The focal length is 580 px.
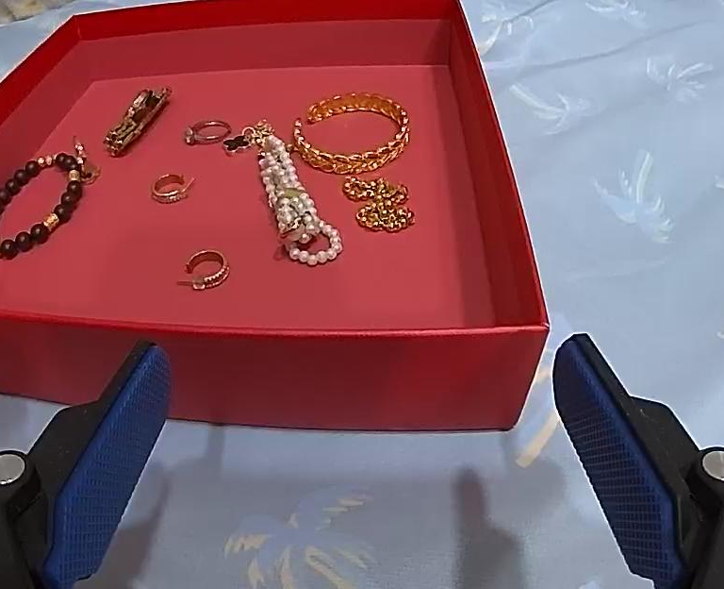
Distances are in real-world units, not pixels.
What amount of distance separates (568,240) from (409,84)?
0.467 ft

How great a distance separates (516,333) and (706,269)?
0.130m

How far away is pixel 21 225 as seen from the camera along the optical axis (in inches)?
9.62

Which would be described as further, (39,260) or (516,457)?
(39,260)

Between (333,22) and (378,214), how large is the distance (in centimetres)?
14.2

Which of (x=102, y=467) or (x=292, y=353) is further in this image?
(x=292, y=353)

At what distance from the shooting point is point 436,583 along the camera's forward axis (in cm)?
14.0

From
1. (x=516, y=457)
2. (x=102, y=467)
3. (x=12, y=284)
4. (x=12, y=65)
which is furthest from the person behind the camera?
(x=12, y=65)

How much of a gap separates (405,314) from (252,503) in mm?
85

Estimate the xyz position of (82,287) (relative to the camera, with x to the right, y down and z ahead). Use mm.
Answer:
(-113, 0, 219)

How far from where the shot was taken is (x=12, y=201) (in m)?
0.257

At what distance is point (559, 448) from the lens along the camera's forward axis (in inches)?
6.51

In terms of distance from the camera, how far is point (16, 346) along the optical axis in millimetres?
154

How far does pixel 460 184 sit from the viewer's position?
25.2cm

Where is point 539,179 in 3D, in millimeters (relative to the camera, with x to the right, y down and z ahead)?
(80, -50, 251)

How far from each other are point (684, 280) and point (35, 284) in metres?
0.265

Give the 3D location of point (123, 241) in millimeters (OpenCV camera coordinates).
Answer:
(-102, -20, 237)

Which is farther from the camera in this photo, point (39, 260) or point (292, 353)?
point (39, 260)

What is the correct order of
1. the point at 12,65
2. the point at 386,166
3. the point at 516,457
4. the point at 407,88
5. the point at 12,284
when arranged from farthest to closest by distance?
1. the point at 12,65
2. the point at 407,88
3. the point at 386,166
4. the point at 12,284
5. the point at 516,457

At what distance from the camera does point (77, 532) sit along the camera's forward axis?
70 mm

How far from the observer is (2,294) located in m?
0.216

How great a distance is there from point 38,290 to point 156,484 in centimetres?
10.8

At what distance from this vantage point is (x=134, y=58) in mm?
327
